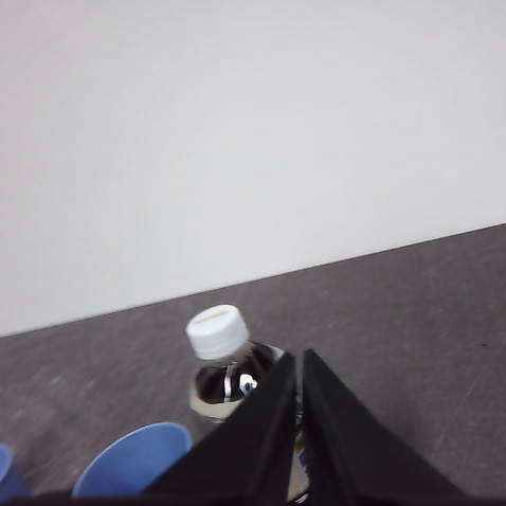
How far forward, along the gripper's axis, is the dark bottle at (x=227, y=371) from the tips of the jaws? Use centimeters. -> Approx. 11.5 cm.
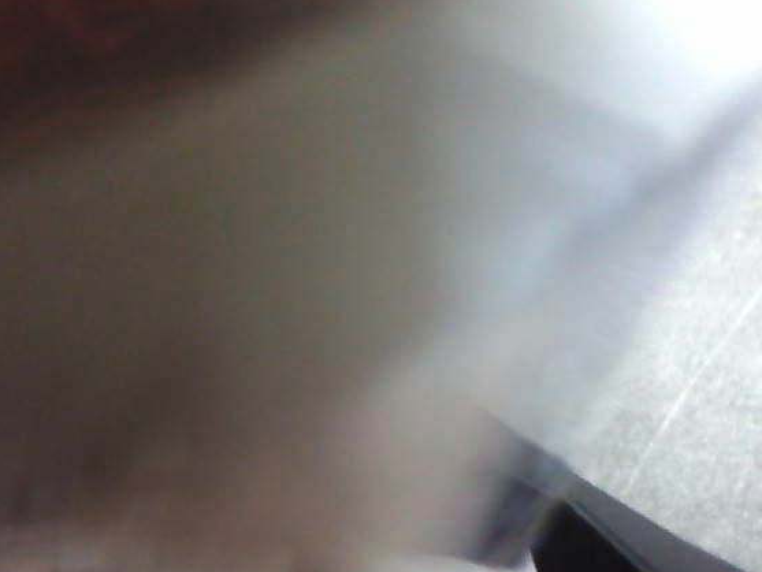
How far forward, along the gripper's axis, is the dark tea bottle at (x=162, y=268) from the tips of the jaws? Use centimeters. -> Approx. 8.7 cm.
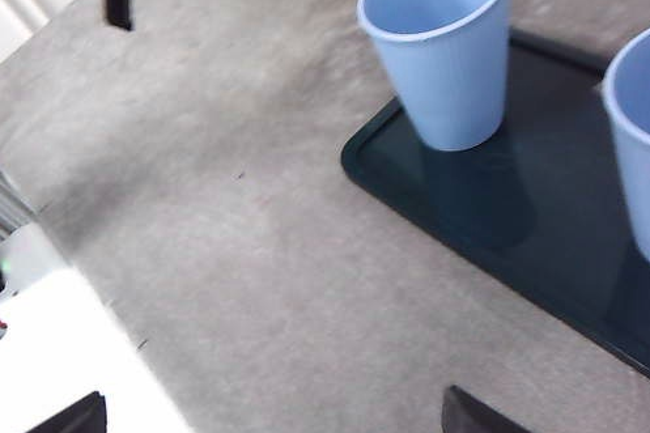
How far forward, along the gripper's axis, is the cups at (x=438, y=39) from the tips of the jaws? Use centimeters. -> Approx. 22.7 cm.
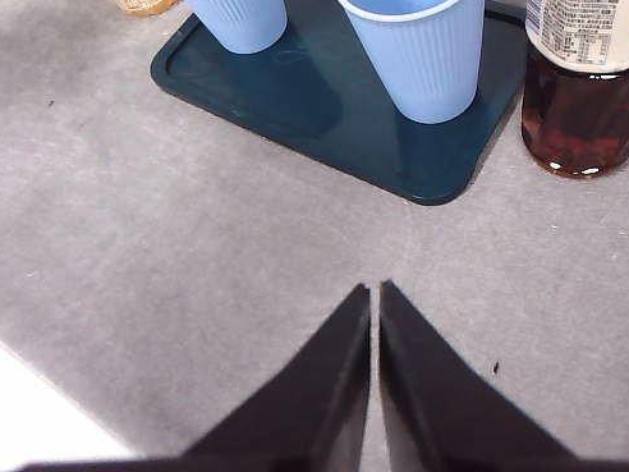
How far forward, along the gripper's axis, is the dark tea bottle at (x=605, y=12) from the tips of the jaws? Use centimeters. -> Approx. 12.9 cm.
